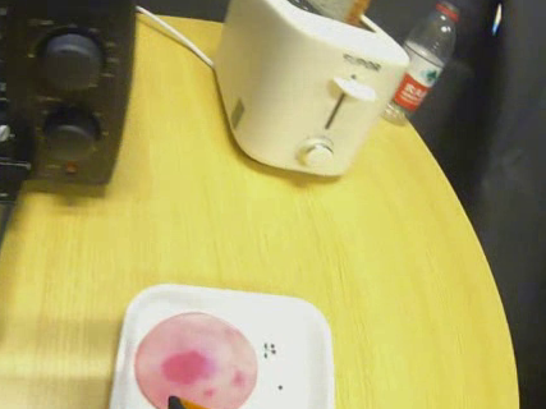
Q: Which one's further back, the round wooden table at x=68, y=283 or the white square plate at x=290, y=335?
A: The white square plate.
Q: Which one's further back, the white pop-up toaster at x=306, y=78 or the spot at pixel x=148, y=145?
A: The spot at pixel x=148, y=145.
Q: Which one's further back, the spot at pixel x=381, y=60 or the spot at pixel x=3, y=274?
A: The spot at pixel x=381, y=60.
Q: Which one's further back, the spot at pixel x=128, y=299 or the spot at pixel x=365, y=24?
A: The spot at pixel x=365, y=24.
Q: Which one's further back, the spot at pixel x=62, y=143 or the spot at pixel x=292, y=265?
A: The spot at pixel x=292, y=265.
Q: Roughly how far is the white square plate at x=290, y=335 from the round wooden table at x=68, y=283 in the actual scene? Roughly is fine.
A: Approx. 16 cm.
Q: Quick check: how far is the spot at pixel x=148, y=145 from the white pop-up toaster at x=306, y=78? Roughly is fine.
A: Approx. 17 cm.
